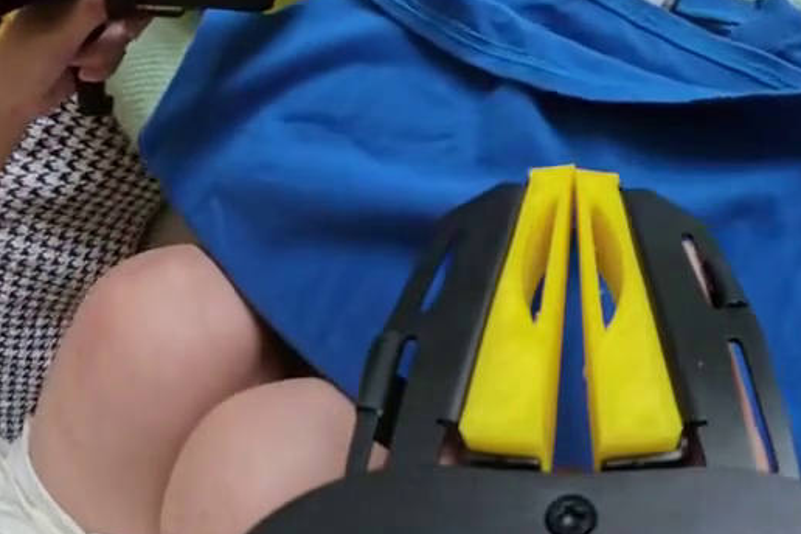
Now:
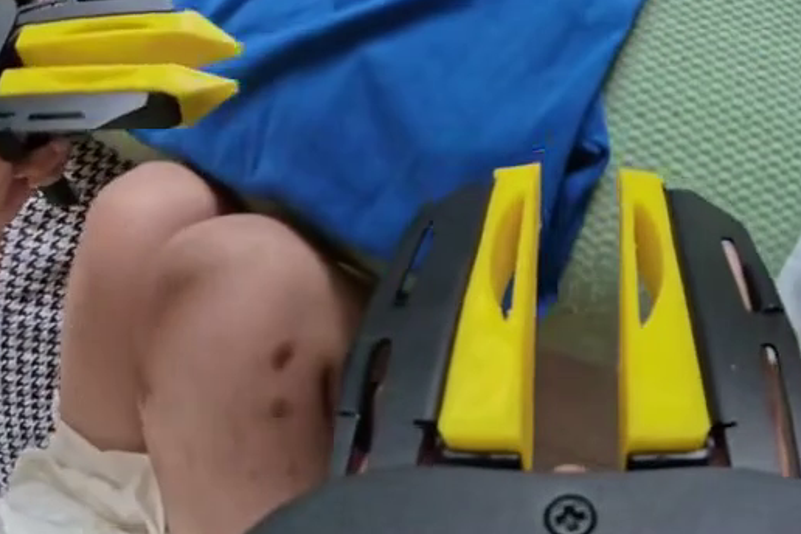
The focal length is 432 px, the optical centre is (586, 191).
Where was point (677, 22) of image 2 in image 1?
out of view
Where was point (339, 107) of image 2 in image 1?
hidden
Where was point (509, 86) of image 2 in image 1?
hidden
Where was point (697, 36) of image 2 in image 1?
out of view
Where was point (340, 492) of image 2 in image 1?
on the gripper
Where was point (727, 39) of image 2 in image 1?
out of view
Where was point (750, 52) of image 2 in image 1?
out of view
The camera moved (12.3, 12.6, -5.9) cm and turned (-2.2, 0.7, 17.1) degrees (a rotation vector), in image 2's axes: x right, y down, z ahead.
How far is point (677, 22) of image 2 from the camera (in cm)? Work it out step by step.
In image 1: out of view, so can't triangulate
Depth ≈ 25.2 cm
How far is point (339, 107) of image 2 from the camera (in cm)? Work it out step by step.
In image 1: hidden, so can't triangulate
Depth ≈ 26.0 cm
